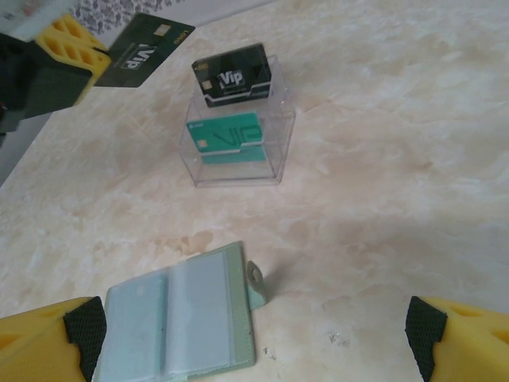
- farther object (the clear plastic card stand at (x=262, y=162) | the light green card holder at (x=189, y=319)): the clear plastic card stand
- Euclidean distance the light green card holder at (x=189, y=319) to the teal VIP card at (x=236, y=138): 7 inches
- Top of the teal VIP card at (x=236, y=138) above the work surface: 2 inches
